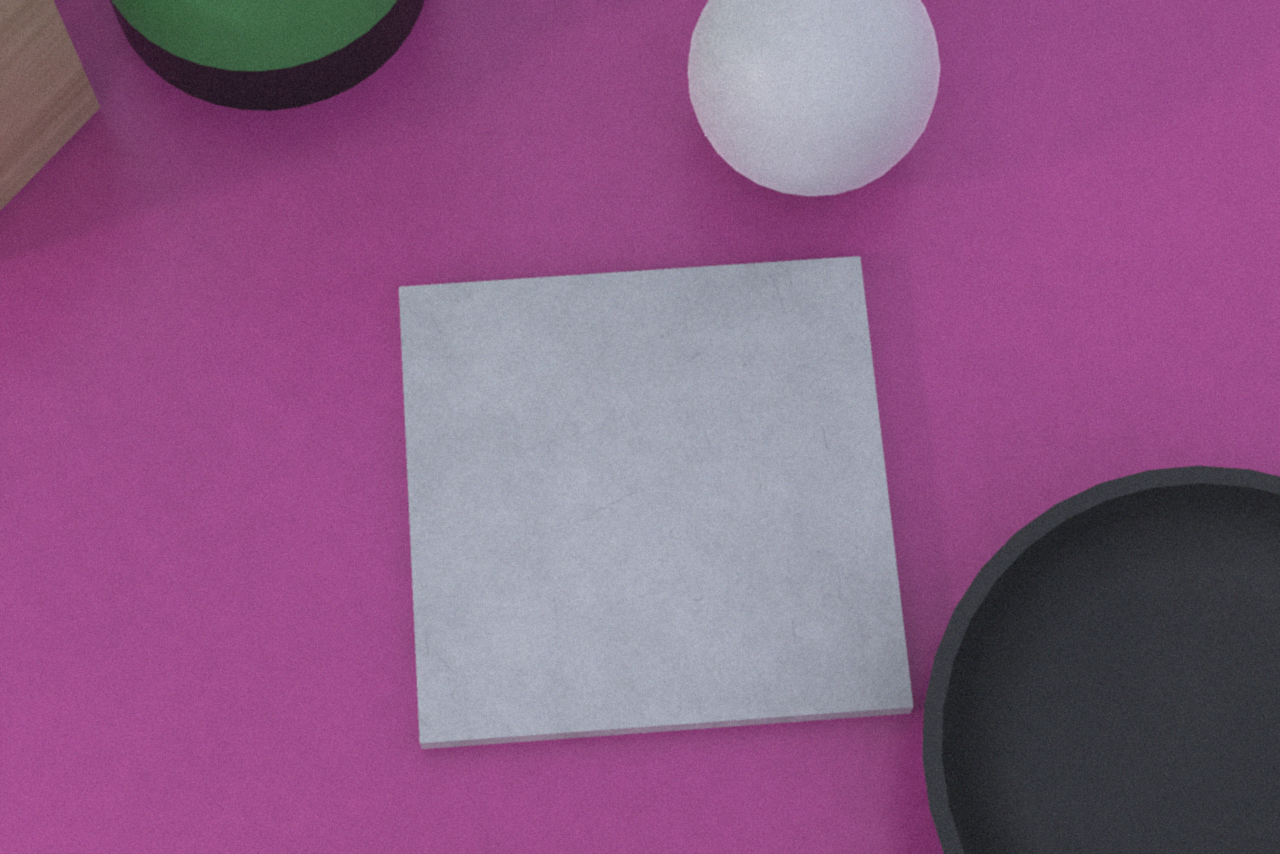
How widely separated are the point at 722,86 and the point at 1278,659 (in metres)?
0.13

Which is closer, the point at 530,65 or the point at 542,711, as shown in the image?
the point at 542,711

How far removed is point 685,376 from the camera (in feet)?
1.33

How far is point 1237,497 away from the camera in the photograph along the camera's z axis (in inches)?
15.06

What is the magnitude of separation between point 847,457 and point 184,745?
11.9 centimetres

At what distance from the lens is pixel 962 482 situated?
15.87 inches

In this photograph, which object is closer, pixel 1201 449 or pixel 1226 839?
pixel 1226 839

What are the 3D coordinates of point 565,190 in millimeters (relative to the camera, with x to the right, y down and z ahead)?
(-13, -42, 421)

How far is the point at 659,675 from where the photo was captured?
38.7cm

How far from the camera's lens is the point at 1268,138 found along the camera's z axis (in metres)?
0.43

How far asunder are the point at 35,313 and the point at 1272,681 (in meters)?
0.22

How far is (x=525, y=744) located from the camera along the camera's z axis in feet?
1.27

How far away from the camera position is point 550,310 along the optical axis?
1.339 feet

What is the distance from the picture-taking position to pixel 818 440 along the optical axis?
1.314ft

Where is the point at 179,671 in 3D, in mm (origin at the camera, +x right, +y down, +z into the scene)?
(-76, 40, 391)

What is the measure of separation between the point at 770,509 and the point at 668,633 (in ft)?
0.09
